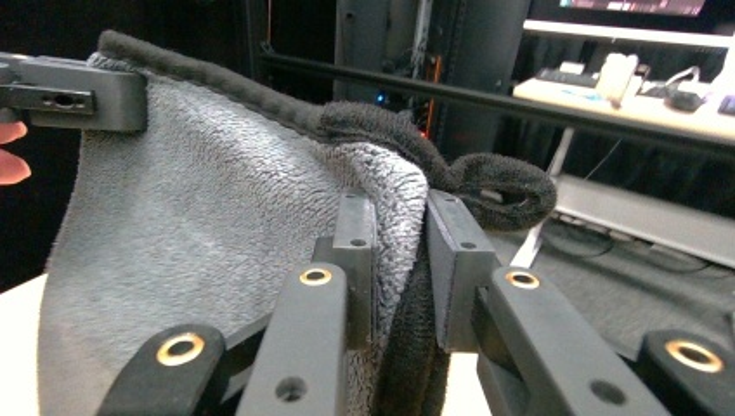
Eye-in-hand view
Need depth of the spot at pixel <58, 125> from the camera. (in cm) 14.7
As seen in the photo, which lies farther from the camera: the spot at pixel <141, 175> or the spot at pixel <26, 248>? spot at pixel <26, 248>
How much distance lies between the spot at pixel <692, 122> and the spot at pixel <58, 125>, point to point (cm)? 112.8
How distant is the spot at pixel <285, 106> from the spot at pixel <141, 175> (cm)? 7.9
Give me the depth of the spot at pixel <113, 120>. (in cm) 14.9
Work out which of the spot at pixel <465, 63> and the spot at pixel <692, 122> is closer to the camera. spot at pixel <692, 122>
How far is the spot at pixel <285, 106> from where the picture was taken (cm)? 13.5
